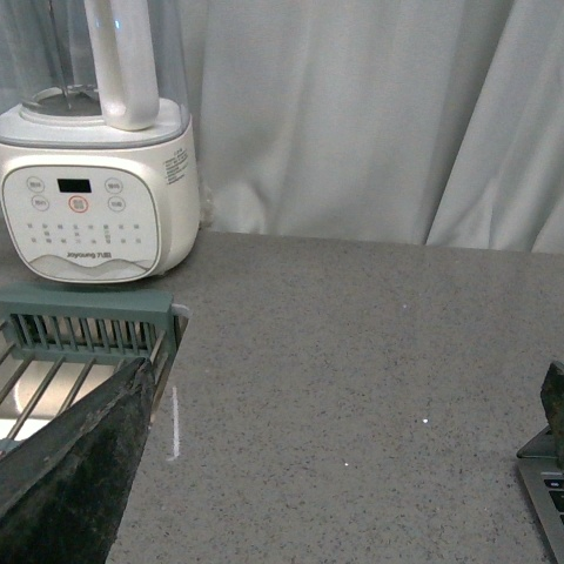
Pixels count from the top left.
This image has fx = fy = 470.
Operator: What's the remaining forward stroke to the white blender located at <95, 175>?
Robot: roughly 36 centimeters
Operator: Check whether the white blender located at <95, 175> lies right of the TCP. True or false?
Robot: false
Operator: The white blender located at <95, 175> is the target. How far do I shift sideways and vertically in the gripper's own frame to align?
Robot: left: 21 centimeters, down: 6 centimeters
